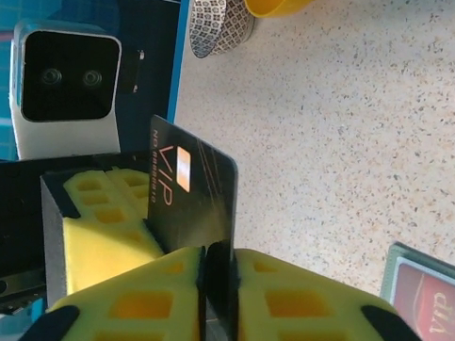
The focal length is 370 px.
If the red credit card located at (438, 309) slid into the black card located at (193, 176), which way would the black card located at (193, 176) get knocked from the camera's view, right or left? left
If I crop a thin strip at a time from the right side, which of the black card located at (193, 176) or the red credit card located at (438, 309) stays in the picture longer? the black card
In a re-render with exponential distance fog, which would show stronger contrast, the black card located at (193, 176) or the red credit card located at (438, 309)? the black card
